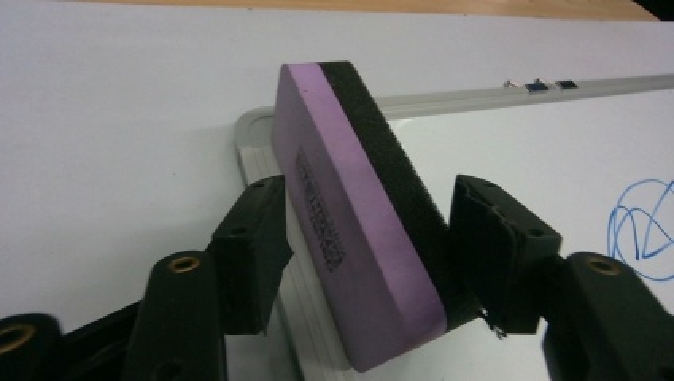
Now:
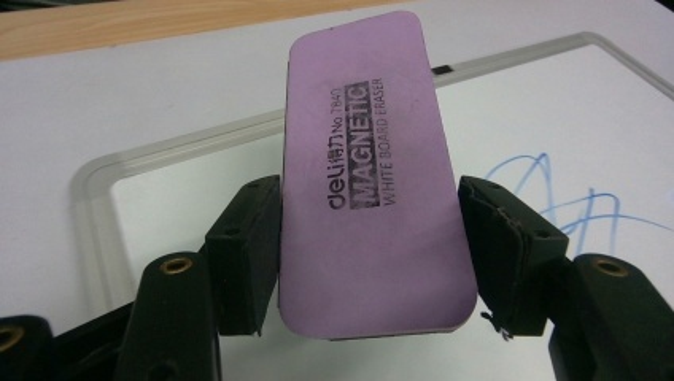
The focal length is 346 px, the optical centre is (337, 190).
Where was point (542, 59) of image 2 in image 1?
[656, 91]
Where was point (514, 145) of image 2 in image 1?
[642, 168]
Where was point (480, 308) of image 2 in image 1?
hidden
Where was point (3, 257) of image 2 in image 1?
[165, 191]
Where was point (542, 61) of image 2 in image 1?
[656, 92]
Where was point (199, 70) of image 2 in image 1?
[333, 45]
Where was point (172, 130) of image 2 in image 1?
hidden
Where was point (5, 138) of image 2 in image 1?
[157, 76]
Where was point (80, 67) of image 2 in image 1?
[220, 22]
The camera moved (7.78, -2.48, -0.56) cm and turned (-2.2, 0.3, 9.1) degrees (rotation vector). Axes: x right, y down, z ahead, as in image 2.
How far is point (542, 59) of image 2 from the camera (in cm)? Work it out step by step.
Match in image 1: (656, 91)
Lens distortion: small
With the camera's turn undone = (656, 91) rotated by (2.2, -0.3, -9.1) degrees = (636, 27)
Disparity in x = 636 - 542 = 94 px
Pixels from centre = 636 - 337 = 299 px
Depth = (focal length · move right - pixels from centre · move ahead) / disparity = (346 · 7.78 - 299 · (-0.56)) / 94 = (2691.88 - (-167.44)) / 94 = 2859.32 / 94 = 30.4 cm
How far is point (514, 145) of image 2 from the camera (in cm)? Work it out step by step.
Match in image 1: (642, 168)
Lens distortion: small
With the camera's turn undone = (642, 168) rotated by (2.2, -0.3, -9.1) degrees = (632, 107)
Disparity in x = 632 - 514 = 118 px
Pixels from centre = 632 - 337 = 295 px
Depth = (focal length · move right - pixels from centre · move ahead) / disparity = (346 · 7.78 - 295 · (-0.56)) / 118 = (2691.88 - (-165.2)) / 118 = 2857.08 / 118 = 24.2 cm
